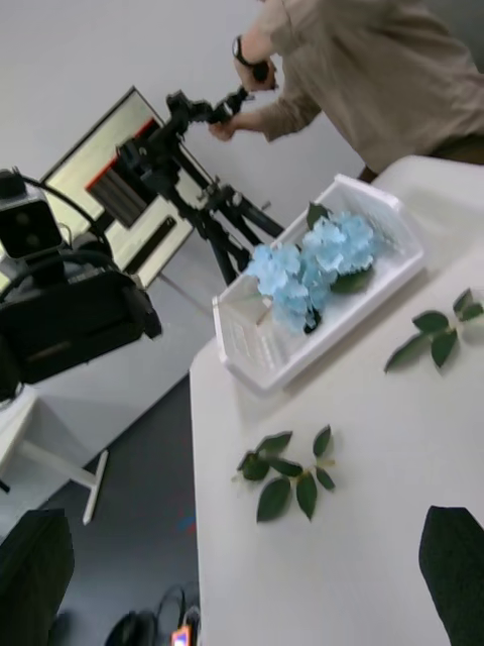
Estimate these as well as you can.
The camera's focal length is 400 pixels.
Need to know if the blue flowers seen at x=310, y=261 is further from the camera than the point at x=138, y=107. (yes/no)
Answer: no
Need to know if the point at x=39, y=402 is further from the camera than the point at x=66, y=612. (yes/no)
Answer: yes
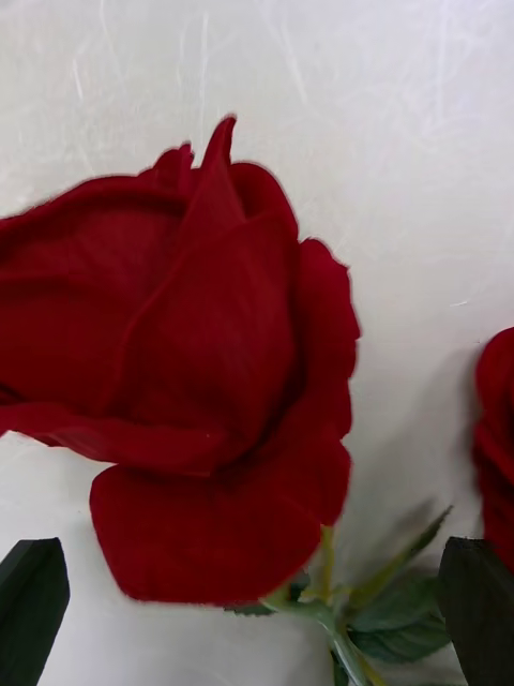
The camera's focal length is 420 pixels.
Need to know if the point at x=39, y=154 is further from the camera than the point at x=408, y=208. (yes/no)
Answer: no
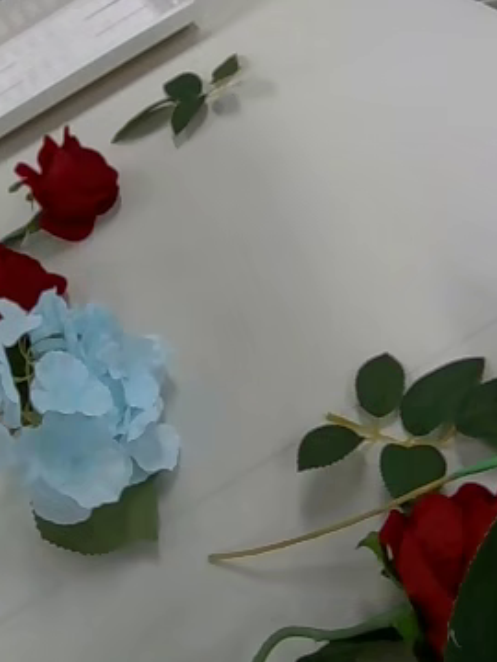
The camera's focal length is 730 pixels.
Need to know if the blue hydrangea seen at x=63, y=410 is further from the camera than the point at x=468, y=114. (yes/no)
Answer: no
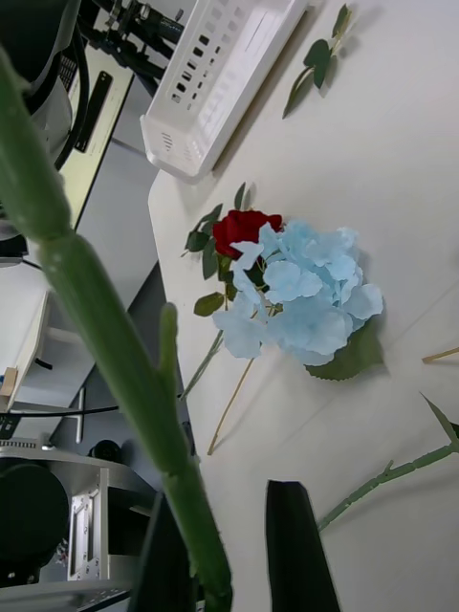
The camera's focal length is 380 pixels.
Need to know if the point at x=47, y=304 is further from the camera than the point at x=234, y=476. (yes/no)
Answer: yes
